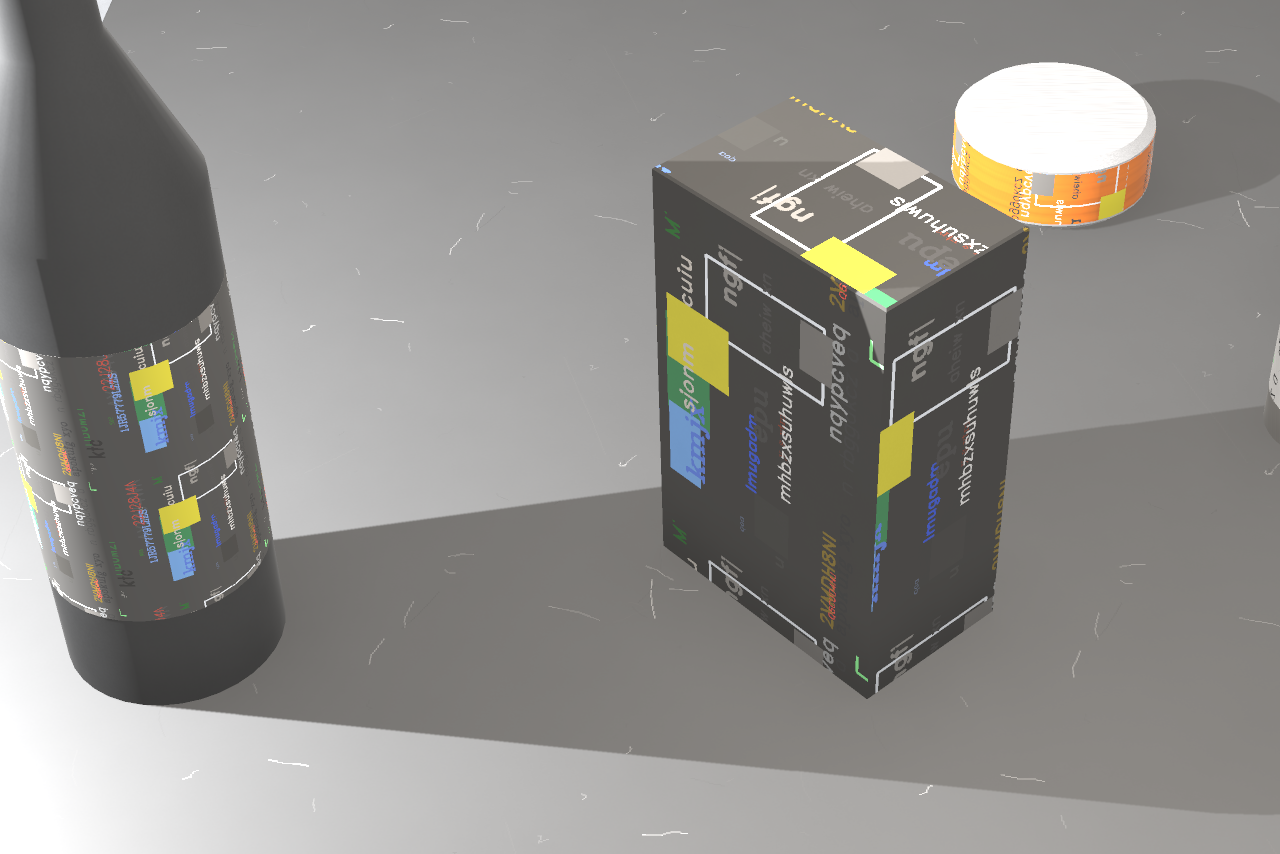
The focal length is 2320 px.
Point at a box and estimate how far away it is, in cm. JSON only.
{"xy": [835, 386], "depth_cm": 70.9}
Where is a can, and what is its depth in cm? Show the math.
Position in the image: (1053, 144)
Edge pixels: (953, 138), (1152, 152)
Size in pixels = √((1152 − 953)² + (152 − 138)²) = 199 px
Actual size ≈ 8.3 cm
Depth = focal length × actual size / size in pixels = 2320 × 8.3 / 199 = 96.8 cm
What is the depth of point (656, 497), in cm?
85.9
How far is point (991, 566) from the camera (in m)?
0.79
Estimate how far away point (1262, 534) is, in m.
0.83
